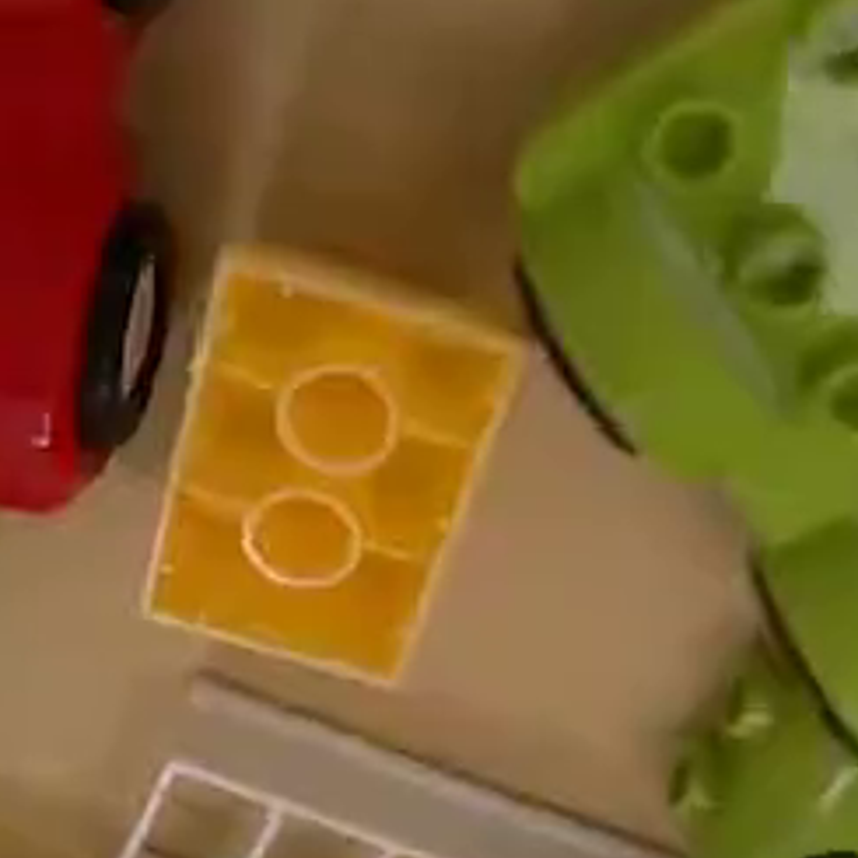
Wider than 0.5 inches? I mean the yellow block. Yes or no?
Yes

